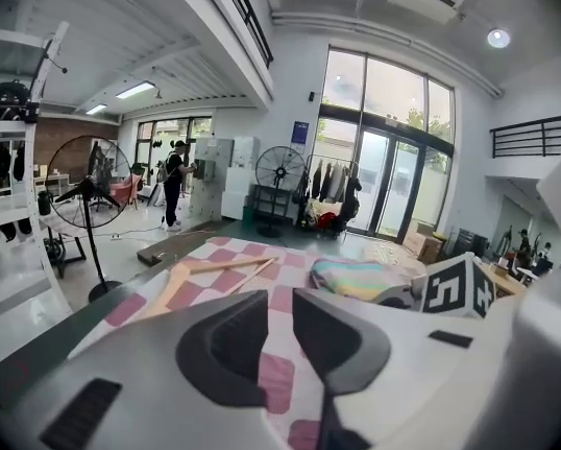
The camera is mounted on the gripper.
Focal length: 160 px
What's the distance from my viewpoint to point (306, 73), in meters? Round it.
I'd estimate 2.5 metres.
Can you tell how far point (186, 184) is from the camera, in meters? Round it.
3.8 metres from the camera.
How far is point (392, 91) from where the picture was taken, in meters? Round it.
I'd say 2.5 metres.
Estimate depth: point (303, 148). (in meters) Round it.
About 2.9 metres from the camera.
